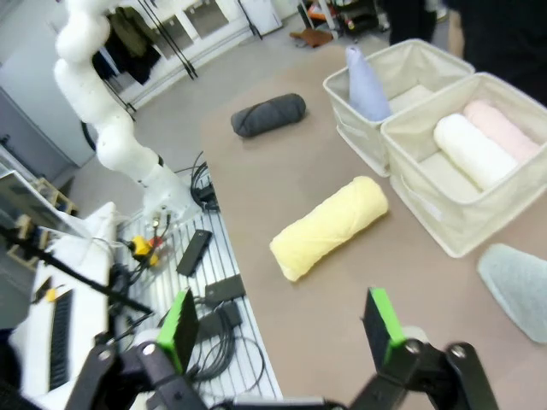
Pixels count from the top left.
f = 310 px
Planning a pinch grasp: is the yellow roll narrower than the 100 mm finger gap?
Answer:
yep
Which is closer to the camera if you compare the keyboard at (63, 302) and the yellow roll? Use a full sentence.
Answer:
Of the keyboard at (63, 302) and the yellow roll, the shallower in depth is the yellow roll.
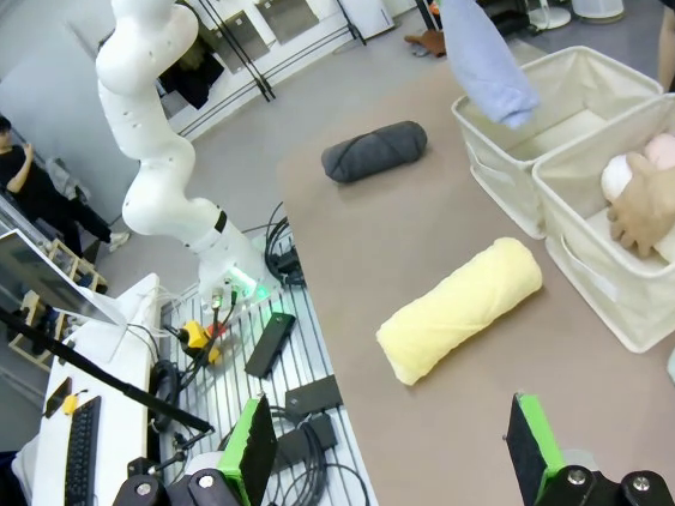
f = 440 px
Which is closer to the camera if you compare the yellow roll and the keyboard? Use a full sentence.
Answer:
Of the yellow roll and the keyboard, the shallower in depth is the yellow roll.
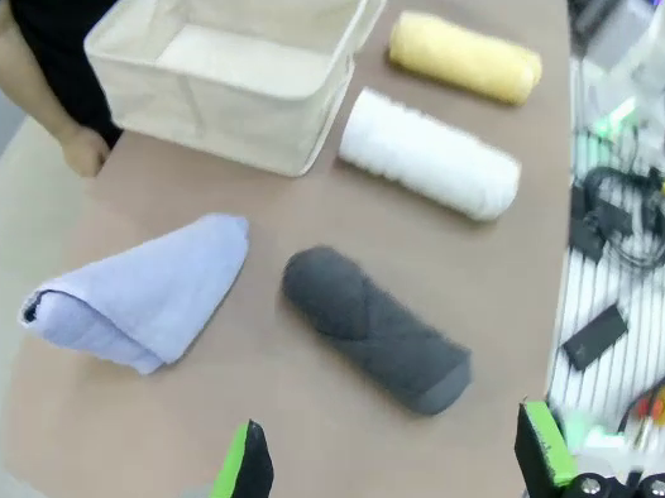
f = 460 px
Which is closer to the camera if you compare the dark grey roll at (405, 354) and the white roll at (441, 162)? Use a full sentence.
Answer:
Of the dark grey roll at (405, 354) and the white roll at (441, 162), the shallower in depth is the dark grey roll.
